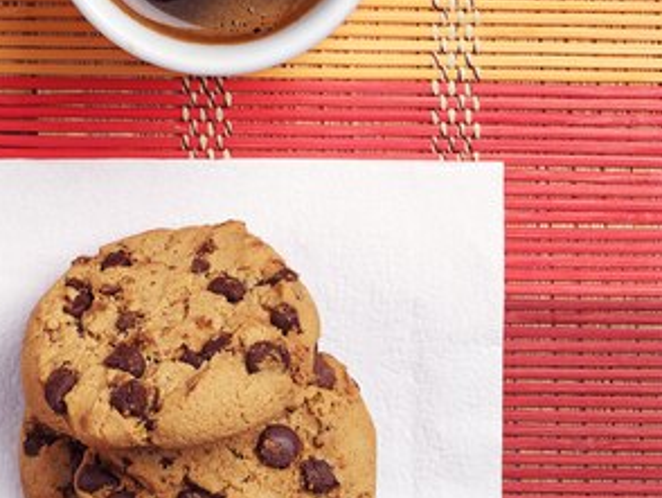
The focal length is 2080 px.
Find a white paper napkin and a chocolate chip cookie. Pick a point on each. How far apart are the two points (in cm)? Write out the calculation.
White paper napkin: at (374, 323), depth ~ 44.5 cm
Chocolate chip cookie: at (170, 339), depth ~ 41.1 cm
Offset in the image plane ~ 4.3 cm
Depth offset = 44.5 - 41.1 = 3.4 cm
Distance = sqrt(offset in the image plane**2 + depth offset**2) = sqrt(4.3**2 + 3.4**2) = 5.5 cm
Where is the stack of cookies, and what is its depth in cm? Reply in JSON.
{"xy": [197, 429], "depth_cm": 40.3}
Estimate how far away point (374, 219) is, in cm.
44.4
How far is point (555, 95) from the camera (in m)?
0.446
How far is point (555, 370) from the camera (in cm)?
44.7
